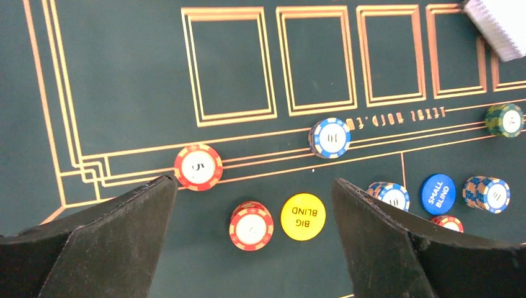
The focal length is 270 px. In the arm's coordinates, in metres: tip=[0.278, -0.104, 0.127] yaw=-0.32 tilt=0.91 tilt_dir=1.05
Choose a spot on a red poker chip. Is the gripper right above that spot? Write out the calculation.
Red poker chip: at (198, 164)
Where the gripper would land: (227, 169)
Offset right in the image ≈ -0.028 m
Offset up in the image ≈ 0.005 m
Image right, in the arm's axes = (cos(yaw), sin(yaw)) = (cos(-0.32), sin(-0.32)) = (0.949, -0.315)
Image up, in the arm's axes = (-sin(yaw), cos(yaw)) = (0.315, 0.949)
Move = offset right * image right + offset up * image up = -0.028 * (0.949, -0.315) + 0.005 * (0.315, 0.949) = (-0.025, 0.014) m
Target = tip + move = (0.278, -0.104) + (-0.025, 0.014) = (0.253, -0.090) m
Distance to move = sqrt((-0.025)^2 + 0.014^2) = 0.029 m
Lined up (within 0.02 m)? 0.029 >= 0.02, so no
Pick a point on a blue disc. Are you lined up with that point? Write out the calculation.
Blue disc: at (437, 190)
Where the gripper would land: (227, 169)
Offset right in the image ≈ 0.247 m
Offset up in the image ≈ -0.027 m
Image right, in the arm's axes = (cos(yaw), sin(yaw)) = (cos(-0.32), sin(-0.32)) = (0.949, -0.315)
Image up, in the arm's axes = (-sin(yaw), cos(yaw)) = (0.315, 0.949)
Move = offset right * image right + offset up * image up = 0.247 * (0.949, -0.315) + (-0.027) * (0.315, 0.949) = (0.226, -0.103) m
Target = tip + move = (0.278, -0.104) + (0.226, -0.103) = (0.504, -0.207) m
Distance to move = sqrt(0.226^2 + (-0.103)^2) = 0.248 m
Lined up (within 0.02 m)? 0.248 >= 0.02, so no
